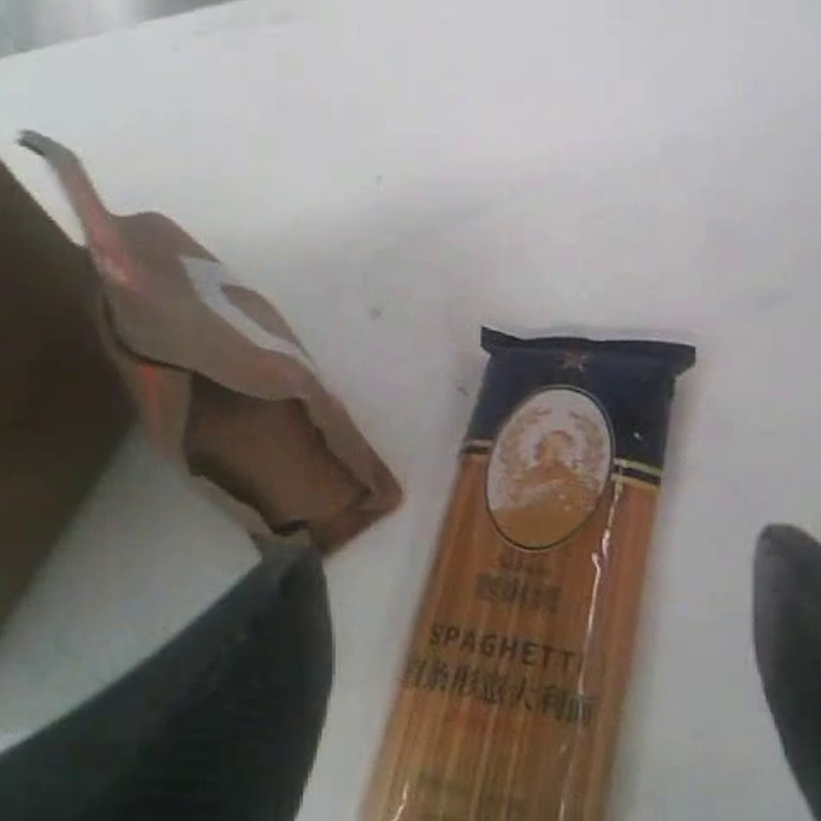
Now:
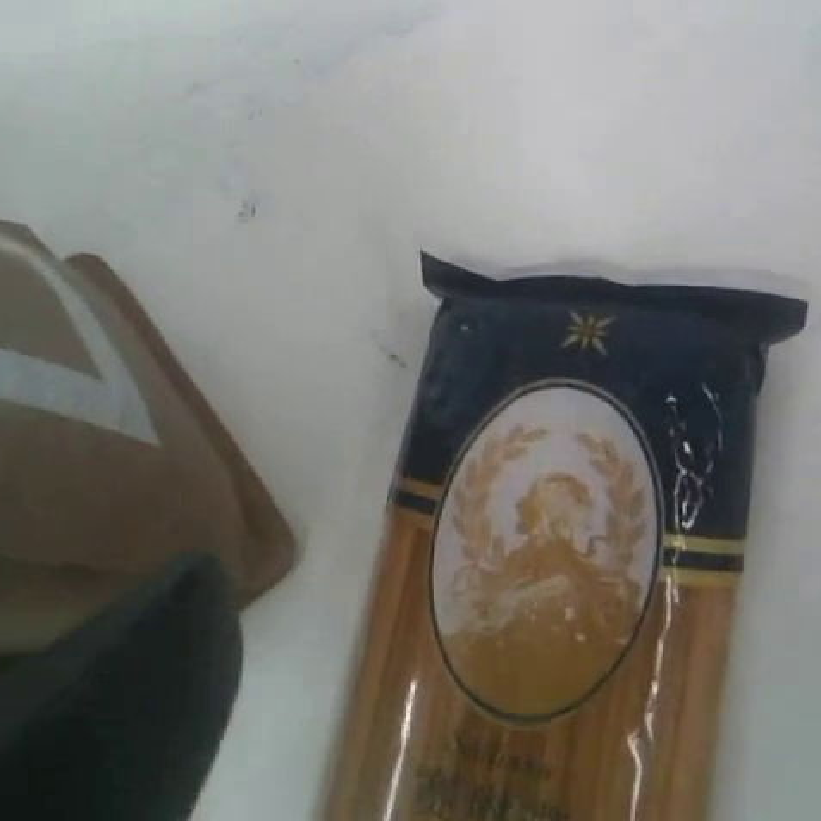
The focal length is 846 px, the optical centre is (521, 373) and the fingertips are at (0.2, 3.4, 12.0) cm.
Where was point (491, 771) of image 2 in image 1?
[518, 573]
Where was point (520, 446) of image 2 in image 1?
[536, 418]
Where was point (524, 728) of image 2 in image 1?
[535, 552]
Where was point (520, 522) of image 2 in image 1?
[536, 454]
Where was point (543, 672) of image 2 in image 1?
[546, 524]
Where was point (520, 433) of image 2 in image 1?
[536, 412]
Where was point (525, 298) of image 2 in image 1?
[540, 347]
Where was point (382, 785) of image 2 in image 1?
[456, 588]
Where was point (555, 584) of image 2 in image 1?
[554, 483]
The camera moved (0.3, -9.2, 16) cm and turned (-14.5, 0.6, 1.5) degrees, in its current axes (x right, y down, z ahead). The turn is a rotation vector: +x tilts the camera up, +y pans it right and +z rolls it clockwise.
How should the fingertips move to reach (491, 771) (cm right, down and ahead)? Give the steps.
In image 1: (518, 573)
Lens distortion: small
With the camera's turn undone = (518, 573) rotated by (14.5, -0.6, -1.5) degrees = (512, 355)
Disparity in y = 355 - 771 = -416 px
Pixels from centre = 355 - 373 = -18 px
Depth = (focal length * move down - pixels from centre * move ahead) / disparity = (846 * (-9.2) - (-18) * 16) / (-416) = (-7783.2 - (-288)) / (-416) = -7495.2 / (-416) = 18.0 cm
Right of the camera = (x - centre x) * depth / focal length = (491 - 521) * 18.0 / 846 = -0.6 cm
Down from the camera = (y - centre y) * depth / focal length = (771 - 373) * 18.0 / 846 = 8.5 cm
From the fingertips = (right, down, depth) - fingertips = (-0.6, 8.5, 18.0) - (0.2, 3.4, 12.0) = (-0.8, 5.1, 6.0) cm
Would the fingertips close on that exact spot? no
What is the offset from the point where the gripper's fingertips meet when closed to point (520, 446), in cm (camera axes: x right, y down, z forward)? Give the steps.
In image 1: (536, 418)
Lens distortion: small
With the camera's turn undone = (536, 418) rotated by (14.5, -0.6, -1.5) degrees = (526, 201)
Disparity in y = 201 - 446 = -245 px
Pixels from centre = 201 - 373 = -172 px
Depth = (focal length * move down - pixels from centre * move ahead) / disparity = (846 * (-9.2) - (-172) * 16) / (-245) = (-7783.2 - (-2752)) / (-245) = -5031.2 / (-245) = 20.5 cm
Right of the camera = (x - centre x) * depth / focal length = (520 - 521) * 20.5 / 846 = 0.0 cm
Down from the camera = (y - centre y) * depth / focal length = (446 - 373) * 20.5 / 846 = 1.8 cm
From the fingertips = (right, down, depth) - fingertips = (0.0, 1.8, 20.5) - (0.2, 3.4, 12.0) = (-0.2, -1.6, 8.5) cm
Would the fingertips close on that exact spot? no
